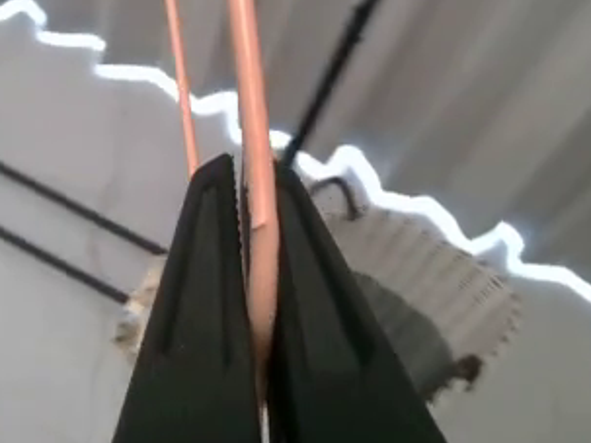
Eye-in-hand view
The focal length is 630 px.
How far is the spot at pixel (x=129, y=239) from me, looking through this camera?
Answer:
1326 mm
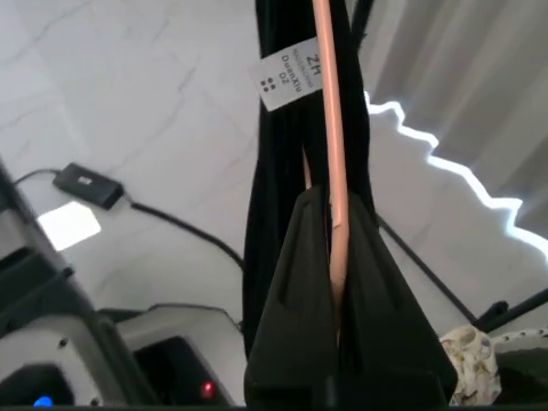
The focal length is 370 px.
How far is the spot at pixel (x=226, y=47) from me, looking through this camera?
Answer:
1771 mm
